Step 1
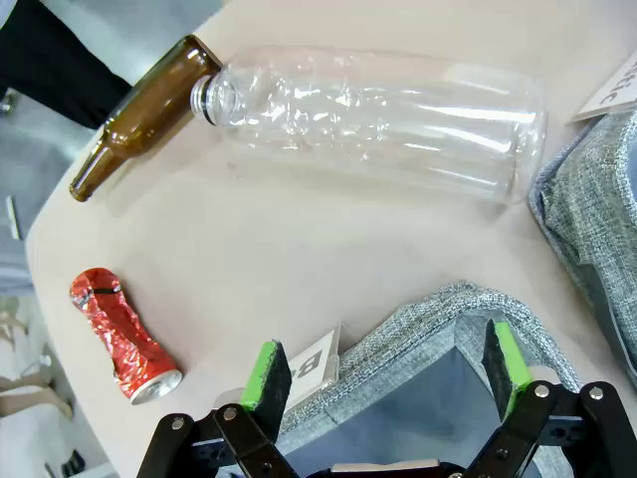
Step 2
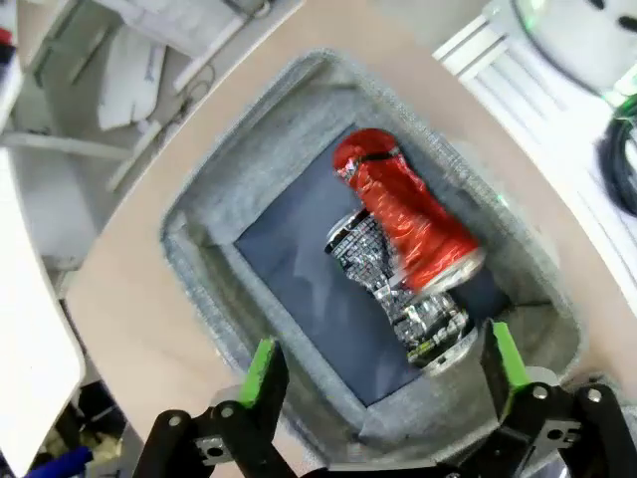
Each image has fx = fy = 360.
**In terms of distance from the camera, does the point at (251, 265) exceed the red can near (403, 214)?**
Yes

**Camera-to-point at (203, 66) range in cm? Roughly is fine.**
128 centimetres

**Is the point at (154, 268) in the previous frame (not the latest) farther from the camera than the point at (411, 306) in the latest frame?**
Yes

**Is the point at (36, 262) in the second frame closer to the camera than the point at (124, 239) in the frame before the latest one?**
No

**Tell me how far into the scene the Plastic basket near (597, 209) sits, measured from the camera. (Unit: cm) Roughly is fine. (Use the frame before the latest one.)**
14 centimetres

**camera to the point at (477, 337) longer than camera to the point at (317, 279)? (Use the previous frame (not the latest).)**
No

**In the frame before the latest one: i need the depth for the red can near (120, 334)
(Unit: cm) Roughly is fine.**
26 centimetres

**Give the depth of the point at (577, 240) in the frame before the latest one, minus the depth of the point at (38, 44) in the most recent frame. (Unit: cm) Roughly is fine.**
-56 centimetres

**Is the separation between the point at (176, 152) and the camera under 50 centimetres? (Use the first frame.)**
Yes

